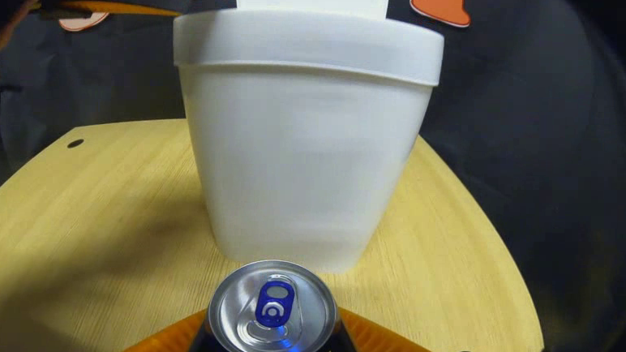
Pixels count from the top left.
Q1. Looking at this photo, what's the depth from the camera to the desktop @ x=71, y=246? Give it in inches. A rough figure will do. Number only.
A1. 9

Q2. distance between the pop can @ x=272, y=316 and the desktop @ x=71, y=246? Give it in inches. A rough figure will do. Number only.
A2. 14

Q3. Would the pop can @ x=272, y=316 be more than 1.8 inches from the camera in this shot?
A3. Yes

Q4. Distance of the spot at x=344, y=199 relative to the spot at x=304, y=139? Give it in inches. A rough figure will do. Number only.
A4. 3

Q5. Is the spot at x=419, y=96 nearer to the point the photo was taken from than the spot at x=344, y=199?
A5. Yes

